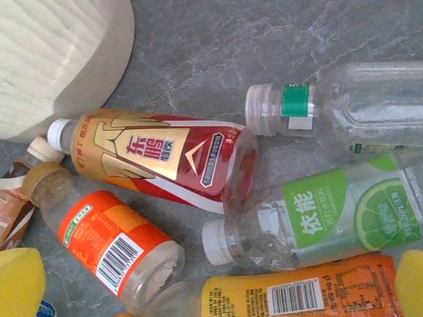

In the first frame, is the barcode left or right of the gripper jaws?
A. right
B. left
B.
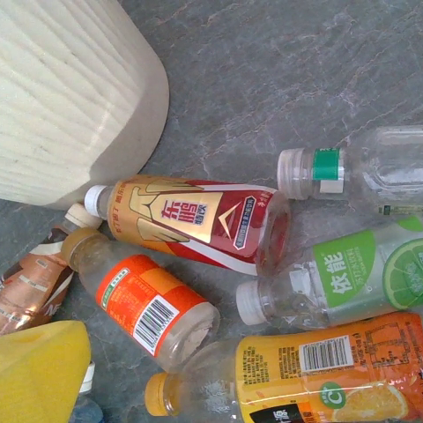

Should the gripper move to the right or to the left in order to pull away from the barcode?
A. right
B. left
B.
